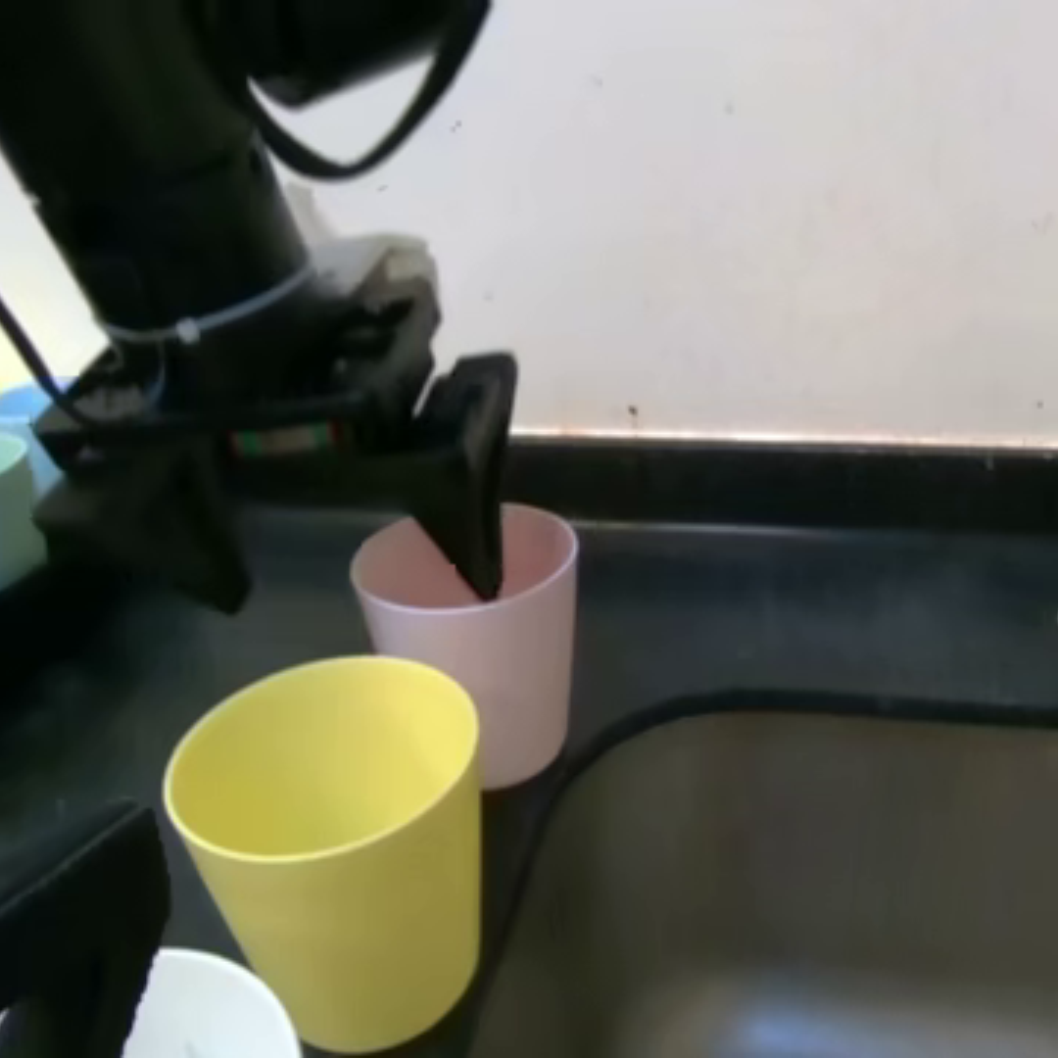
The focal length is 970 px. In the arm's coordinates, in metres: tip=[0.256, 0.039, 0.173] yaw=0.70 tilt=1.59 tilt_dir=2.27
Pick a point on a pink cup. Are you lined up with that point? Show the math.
Pink cup: at (498, 636)
Where the gripper would land if it went straight down: below the image
Gap right in the image ~ -0.053 m
Gap up in the image ~ 0.185 m
Image right, in the arm's axes = (cos(yaw), sin(yaw)) = (cos(0.70), sin(0.70)) = (0.765, 0.644)
Image up, in the arm's axes = (-sin(yaw), cos(yaw)) = (-0.644, 0.765)
Move = gap right * image right + gap up * image up = -0.053 * (0.765, 0.644) + 0.185 * (-0.644, 0.765) = (-0.160, 0.107) m
New position = tip + move = (0.256, 0.039) + (-0.160, 0.107) = (0.096, 0.146) m
Length of the move = sqrt((-0.160)**2 + 0.107**2) = 0.192 m
Lined up (within 0.02 m)? 0.192 >= 0.02, so no
